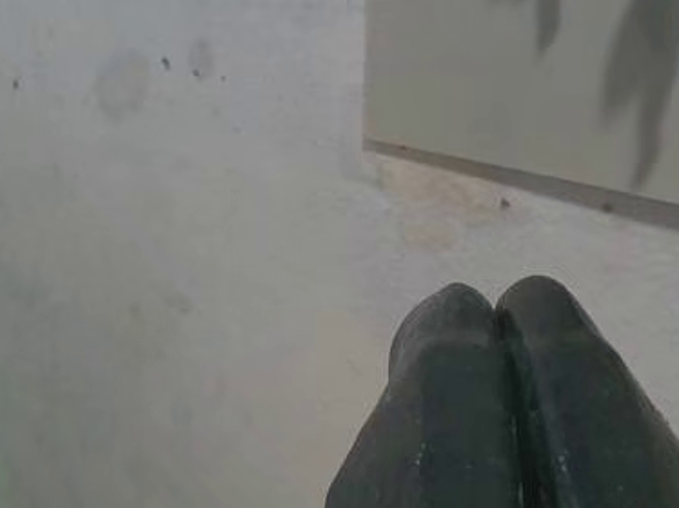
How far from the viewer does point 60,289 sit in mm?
705

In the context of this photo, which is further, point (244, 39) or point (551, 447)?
point (244, 39)

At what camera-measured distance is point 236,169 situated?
0.470 metres

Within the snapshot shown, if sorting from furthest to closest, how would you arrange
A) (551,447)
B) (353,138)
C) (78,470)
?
(78,470) > (353,138) > (551,447)

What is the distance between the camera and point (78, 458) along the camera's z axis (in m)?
0.793

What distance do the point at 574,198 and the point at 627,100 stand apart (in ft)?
0.157

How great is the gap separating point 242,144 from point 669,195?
26.6cm

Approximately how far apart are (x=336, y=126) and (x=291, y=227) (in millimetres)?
77

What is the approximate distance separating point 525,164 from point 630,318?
81 millimetres

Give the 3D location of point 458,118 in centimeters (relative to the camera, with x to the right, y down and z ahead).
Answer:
(5.5, -6.3, 33.8)

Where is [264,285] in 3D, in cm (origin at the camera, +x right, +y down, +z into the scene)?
(-4.7, 2.0, 48.2)

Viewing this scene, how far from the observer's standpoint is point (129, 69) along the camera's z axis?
525mm

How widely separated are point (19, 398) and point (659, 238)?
0.772 meters

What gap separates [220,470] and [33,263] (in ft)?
0.943

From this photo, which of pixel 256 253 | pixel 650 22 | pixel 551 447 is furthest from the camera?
pixel 256 253

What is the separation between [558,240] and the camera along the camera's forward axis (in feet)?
1.042

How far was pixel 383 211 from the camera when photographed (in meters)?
0.389

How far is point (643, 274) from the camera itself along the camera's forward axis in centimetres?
29.2

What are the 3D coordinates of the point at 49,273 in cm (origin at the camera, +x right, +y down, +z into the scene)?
(-26.1, 1.8, 71.1)

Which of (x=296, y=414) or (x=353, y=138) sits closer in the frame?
(x=353, y=138)

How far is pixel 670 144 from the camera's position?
26.9cm

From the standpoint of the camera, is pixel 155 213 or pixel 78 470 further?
pixel 78 470

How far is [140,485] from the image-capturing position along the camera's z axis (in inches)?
27.80
